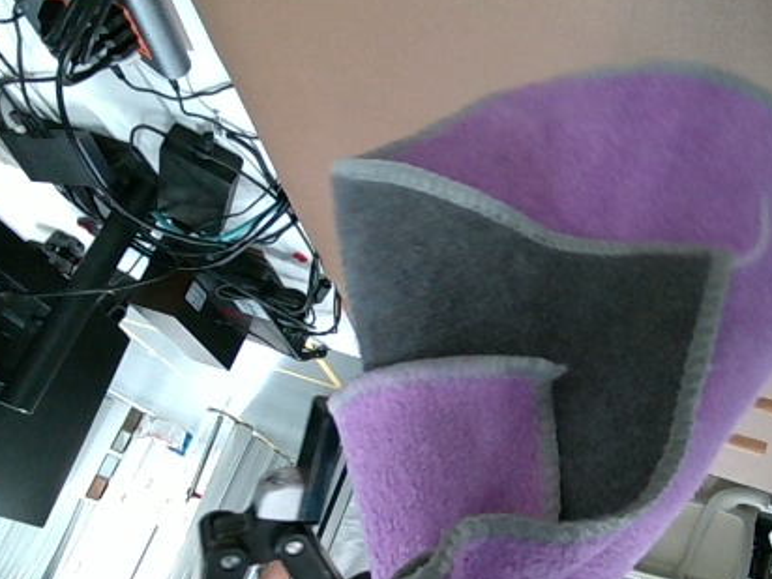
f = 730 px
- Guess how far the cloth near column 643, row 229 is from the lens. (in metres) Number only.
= 0.175
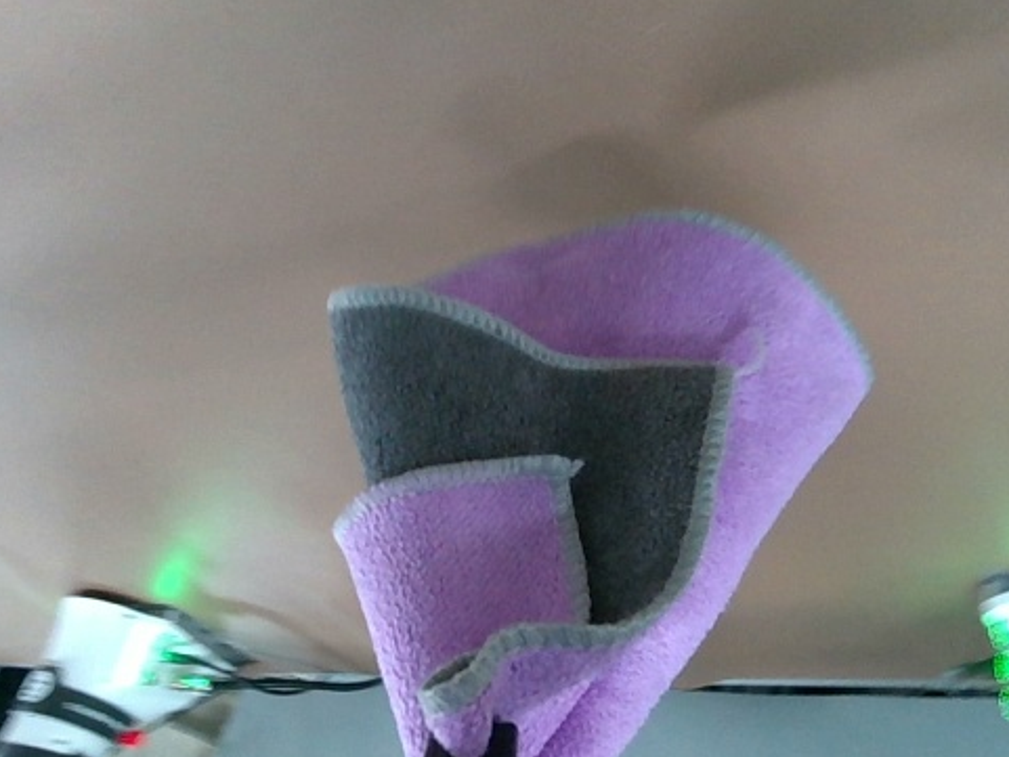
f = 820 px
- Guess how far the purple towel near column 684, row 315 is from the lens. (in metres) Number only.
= 0.194
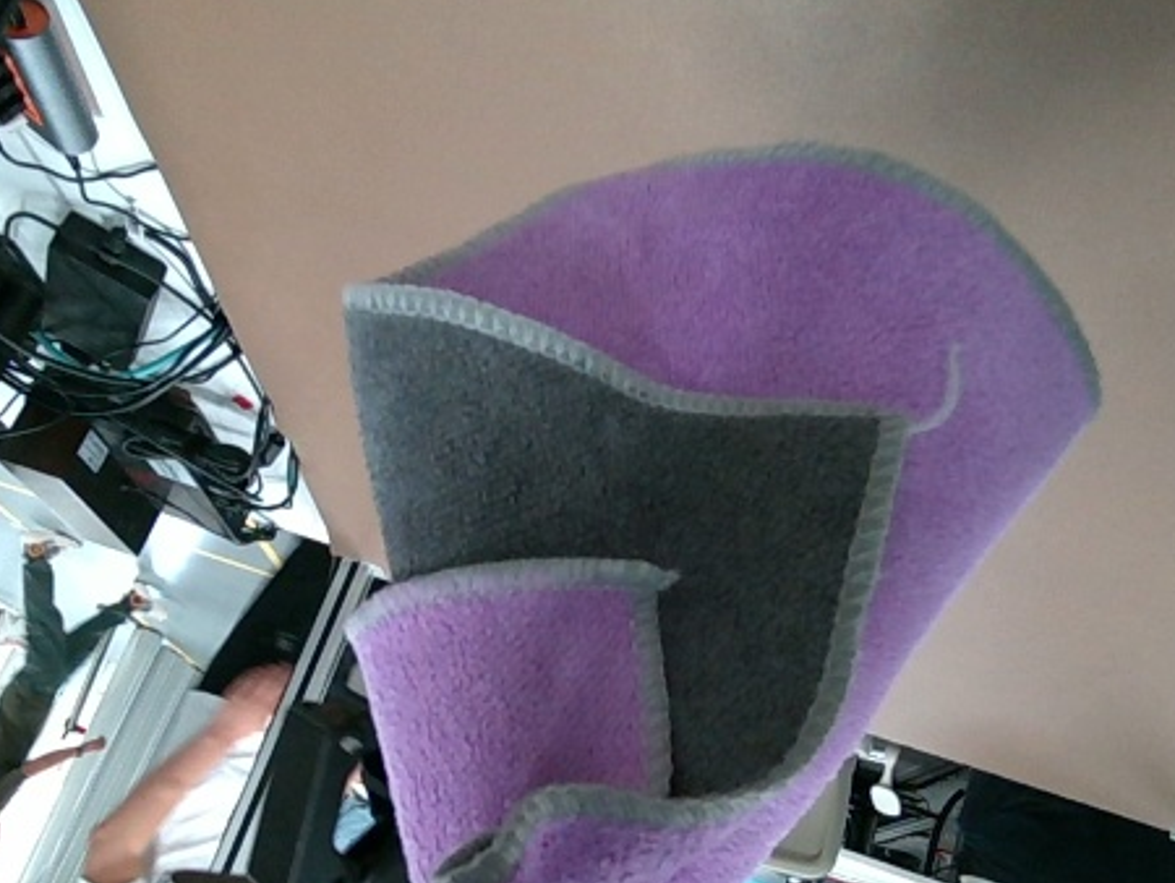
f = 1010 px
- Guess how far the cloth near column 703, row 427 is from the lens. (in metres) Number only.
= 0.169
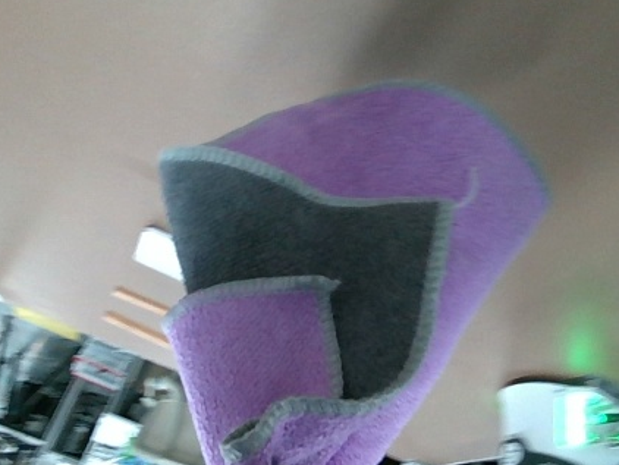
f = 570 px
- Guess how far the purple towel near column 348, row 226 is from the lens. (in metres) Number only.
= 0.184
